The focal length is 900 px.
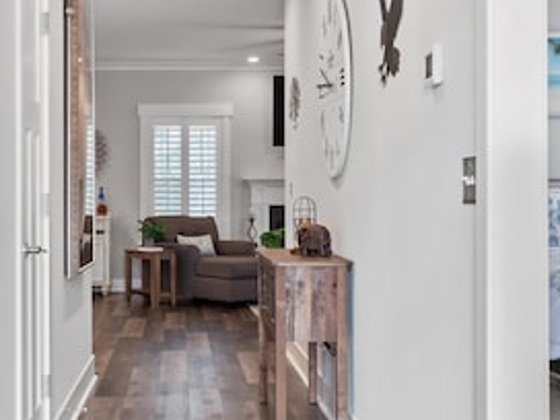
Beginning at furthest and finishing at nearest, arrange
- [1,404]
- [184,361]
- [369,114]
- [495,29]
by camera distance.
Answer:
[184,361] → [369,114] → [1,404] → [495,29]

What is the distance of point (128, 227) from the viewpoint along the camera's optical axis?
10666 millimetres

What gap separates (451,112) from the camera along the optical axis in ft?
8.68

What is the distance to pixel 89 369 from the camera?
5202 mm

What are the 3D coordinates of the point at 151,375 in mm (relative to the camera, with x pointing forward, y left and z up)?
(5623, 811, -1040)

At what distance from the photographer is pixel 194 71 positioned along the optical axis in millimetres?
10827

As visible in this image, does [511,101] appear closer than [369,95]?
Yes

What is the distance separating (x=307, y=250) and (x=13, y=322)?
1.85 m

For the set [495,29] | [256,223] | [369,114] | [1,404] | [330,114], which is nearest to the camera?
[495,29]

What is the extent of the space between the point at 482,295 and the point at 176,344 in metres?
4.78

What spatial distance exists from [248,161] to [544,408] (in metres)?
8.77

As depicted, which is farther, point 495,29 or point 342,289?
point 342,289

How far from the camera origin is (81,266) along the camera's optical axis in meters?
4.68

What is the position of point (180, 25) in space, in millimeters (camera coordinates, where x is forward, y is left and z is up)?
(8558, 965, 1778)

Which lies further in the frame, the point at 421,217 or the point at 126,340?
the point at 126,340

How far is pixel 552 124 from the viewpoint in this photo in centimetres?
708

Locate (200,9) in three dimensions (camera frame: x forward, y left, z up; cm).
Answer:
(786, 70, 178)

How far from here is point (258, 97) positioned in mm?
10920

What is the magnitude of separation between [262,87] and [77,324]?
666cm

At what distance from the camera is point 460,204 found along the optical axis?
257 centimetres

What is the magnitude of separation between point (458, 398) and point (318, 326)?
1.57 meters

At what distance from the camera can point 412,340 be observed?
313cm

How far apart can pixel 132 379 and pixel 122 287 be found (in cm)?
517
